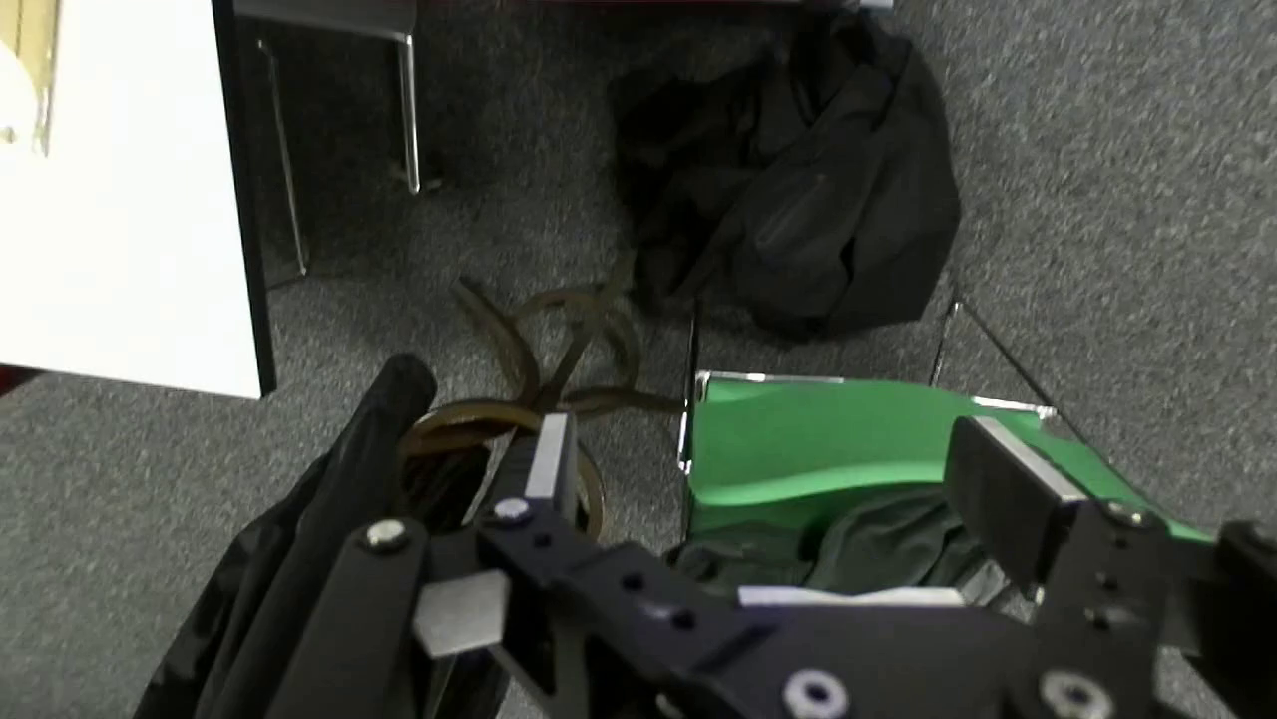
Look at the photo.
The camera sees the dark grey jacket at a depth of 1004 mm.
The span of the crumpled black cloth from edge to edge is 537 mm.
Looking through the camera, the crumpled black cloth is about 1056 mm away.
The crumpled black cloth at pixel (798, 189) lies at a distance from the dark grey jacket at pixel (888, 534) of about 537 mm.
